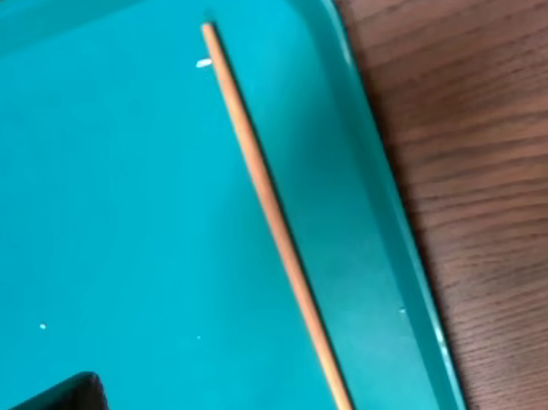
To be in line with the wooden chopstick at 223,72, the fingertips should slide 0.052 m left.
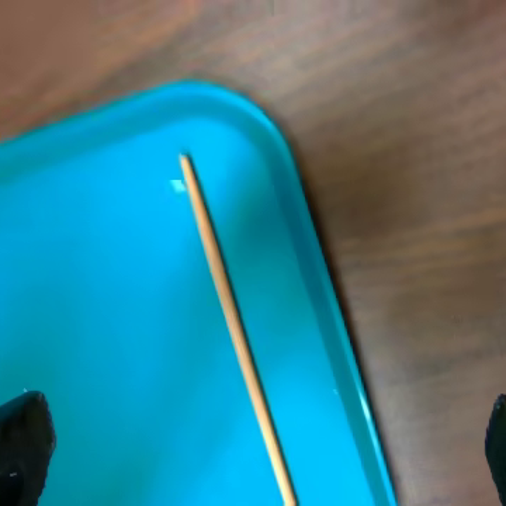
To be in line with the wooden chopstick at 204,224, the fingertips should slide 0.032 m left.
